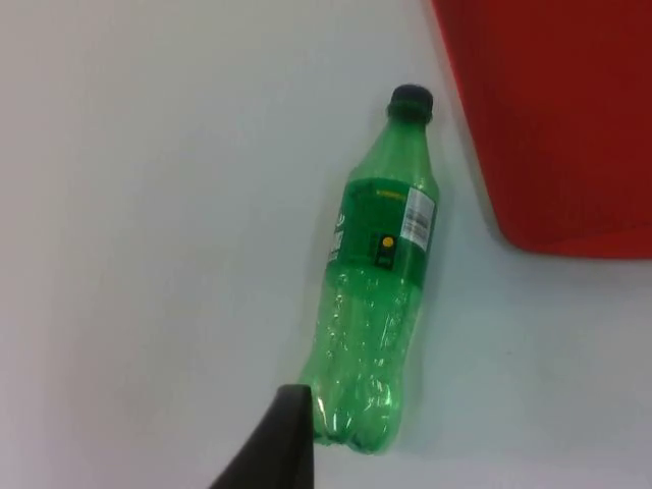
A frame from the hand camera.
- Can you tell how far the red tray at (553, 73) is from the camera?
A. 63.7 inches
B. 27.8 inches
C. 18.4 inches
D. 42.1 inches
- C
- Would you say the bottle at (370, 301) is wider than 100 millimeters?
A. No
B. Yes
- A
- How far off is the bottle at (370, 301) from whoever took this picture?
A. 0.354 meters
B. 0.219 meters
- A
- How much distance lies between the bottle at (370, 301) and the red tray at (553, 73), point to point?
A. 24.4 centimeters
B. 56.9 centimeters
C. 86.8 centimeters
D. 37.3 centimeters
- A
